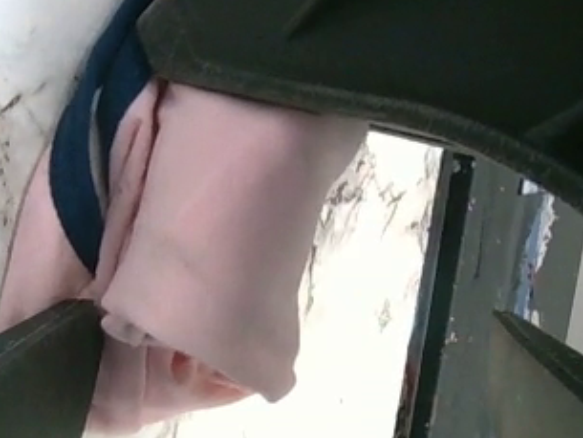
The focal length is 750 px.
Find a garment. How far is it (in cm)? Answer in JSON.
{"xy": [178, 226], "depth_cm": 12.7}
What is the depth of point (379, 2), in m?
0.110
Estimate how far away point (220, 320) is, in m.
0.128
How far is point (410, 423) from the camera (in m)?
0.283
